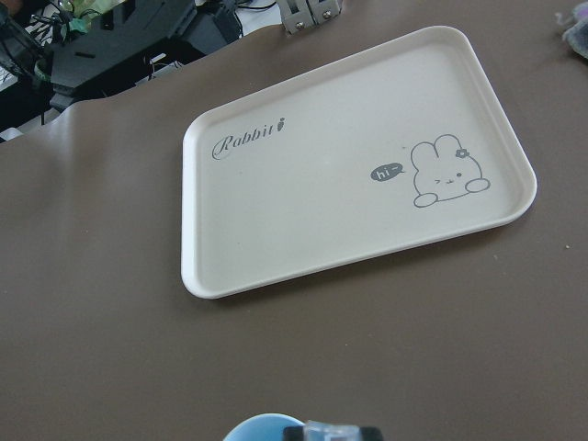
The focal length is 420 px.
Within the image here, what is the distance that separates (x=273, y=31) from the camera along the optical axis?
1.682 feet

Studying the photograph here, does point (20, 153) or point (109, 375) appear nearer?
point (109, 375)

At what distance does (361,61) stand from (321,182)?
143mm

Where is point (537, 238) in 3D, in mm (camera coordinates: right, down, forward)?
(176, 14, 308)

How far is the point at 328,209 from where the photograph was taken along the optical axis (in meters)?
0.381

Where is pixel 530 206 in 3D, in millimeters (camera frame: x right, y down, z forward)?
(177, -10, 320)

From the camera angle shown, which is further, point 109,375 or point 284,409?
point 109,375

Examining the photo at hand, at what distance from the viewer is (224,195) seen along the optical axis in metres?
0.432

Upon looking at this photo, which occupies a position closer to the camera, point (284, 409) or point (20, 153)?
point (284, 409)

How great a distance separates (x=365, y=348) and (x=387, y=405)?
4.1cm

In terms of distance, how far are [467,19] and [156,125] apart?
0.365m

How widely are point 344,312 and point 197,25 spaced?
44.4 cm

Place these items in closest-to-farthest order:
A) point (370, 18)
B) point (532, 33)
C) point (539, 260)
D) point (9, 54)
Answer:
point (539, 260), point (532, 33), point (370, 18), point (9, 54)

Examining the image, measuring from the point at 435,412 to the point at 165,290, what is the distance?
0.257m

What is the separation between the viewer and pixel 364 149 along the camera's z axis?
395 mm

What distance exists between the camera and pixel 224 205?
16.79 inches

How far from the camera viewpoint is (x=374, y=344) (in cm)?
31.6

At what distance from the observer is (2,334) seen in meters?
0.460

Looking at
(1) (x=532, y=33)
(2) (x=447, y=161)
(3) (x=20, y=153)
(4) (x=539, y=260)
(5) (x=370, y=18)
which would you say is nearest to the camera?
(4) (x=539, y=260)

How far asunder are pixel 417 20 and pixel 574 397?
0.369m

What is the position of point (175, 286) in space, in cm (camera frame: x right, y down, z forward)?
(-11.4, 6.4, 40.5)

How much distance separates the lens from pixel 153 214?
0.457 m

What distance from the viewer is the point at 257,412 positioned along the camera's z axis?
1.068ft
